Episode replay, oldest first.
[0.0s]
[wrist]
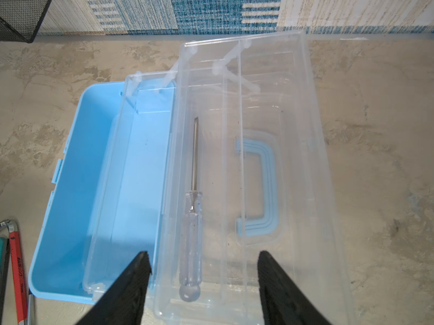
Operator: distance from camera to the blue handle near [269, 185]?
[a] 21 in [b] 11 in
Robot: b
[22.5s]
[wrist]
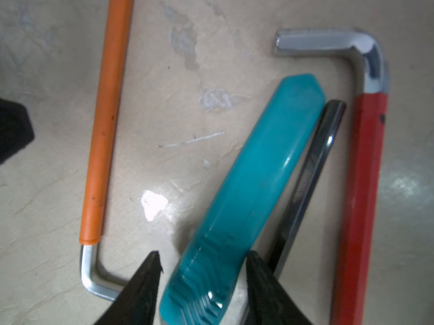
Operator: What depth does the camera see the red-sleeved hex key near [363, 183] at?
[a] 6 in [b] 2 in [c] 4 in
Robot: c
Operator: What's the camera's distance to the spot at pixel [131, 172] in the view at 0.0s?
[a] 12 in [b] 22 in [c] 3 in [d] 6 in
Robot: a
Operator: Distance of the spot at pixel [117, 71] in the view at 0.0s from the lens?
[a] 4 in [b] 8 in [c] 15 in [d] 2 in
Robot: c
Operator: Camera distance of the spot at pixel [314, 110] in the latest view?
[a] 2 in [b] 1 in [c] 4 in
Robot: c
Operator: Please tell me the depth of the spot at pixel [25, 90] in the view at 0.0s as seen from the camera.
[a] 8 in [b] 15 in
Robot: b
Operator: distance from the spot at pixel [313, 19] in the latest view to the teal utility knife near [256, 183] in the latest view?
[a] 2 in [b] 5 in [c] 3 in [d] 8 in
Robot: c
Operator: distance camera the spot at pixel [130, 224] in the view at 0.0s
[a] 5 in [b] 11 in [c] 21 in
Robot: b
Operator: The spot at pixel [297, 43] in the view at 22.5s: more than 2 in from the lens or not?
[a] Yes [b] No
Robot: a
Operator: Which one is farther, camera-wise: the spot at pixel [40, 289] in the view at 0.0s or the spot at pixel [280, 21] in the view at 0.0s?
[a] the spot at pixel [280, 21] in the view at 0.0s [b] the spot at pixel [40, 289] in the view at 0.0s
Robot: a
